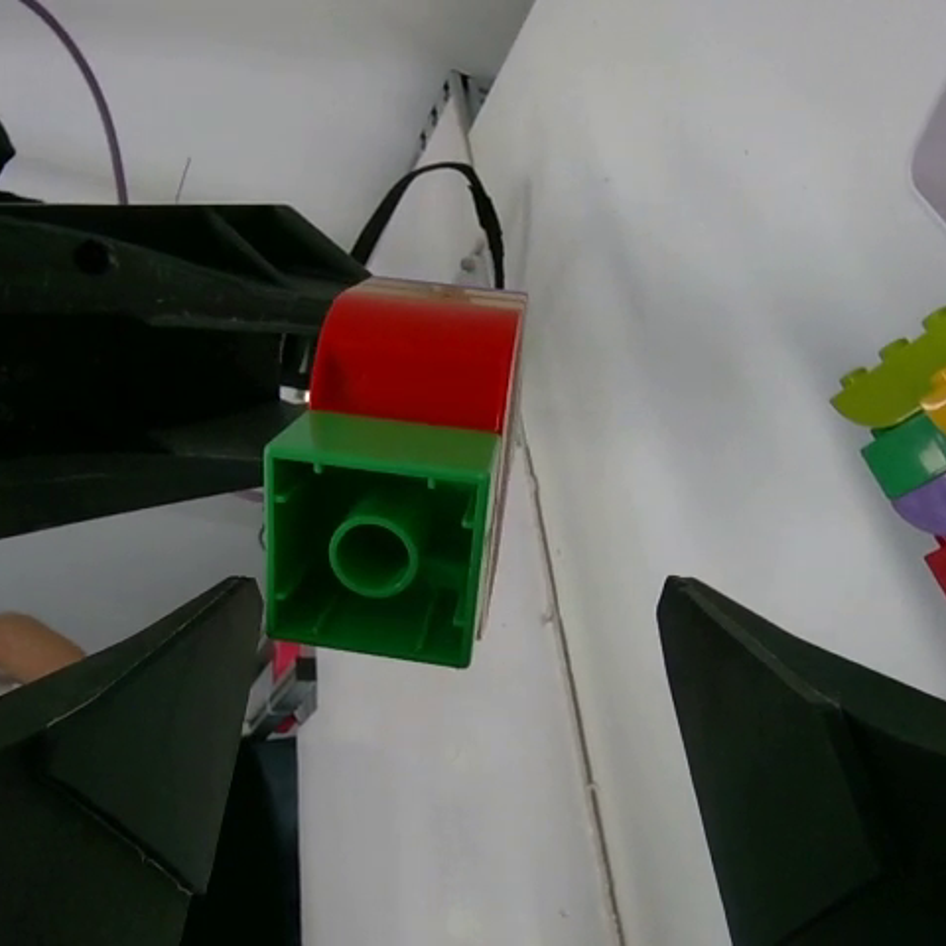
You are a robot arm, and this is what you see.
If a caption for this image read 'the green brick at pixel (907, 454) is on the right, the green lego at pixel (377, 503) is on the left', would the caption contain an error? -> No.
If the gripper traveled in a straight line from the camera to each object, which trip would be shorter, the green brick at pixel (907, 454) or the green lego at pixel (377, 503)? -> The green lego.
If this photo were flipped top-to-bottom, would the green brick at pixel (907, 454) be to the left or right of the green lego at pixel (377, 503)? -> Right.
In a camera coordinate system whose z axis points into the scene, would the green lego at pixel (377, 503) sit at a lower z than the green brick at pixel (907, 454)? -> Yes.
